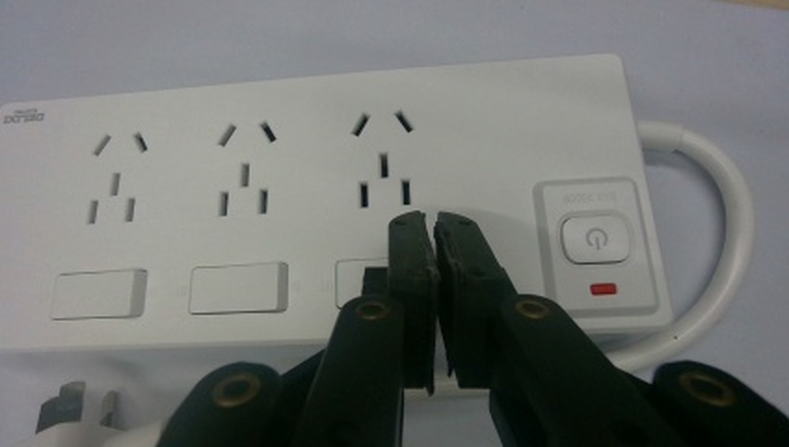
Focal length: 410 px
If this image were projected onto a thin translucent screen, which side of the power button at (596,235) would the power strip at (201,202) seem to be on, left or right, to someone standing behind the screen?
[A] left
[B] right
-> [B]
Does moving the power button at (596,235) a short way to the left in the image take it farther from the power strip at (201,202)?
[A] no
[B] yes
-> [A]
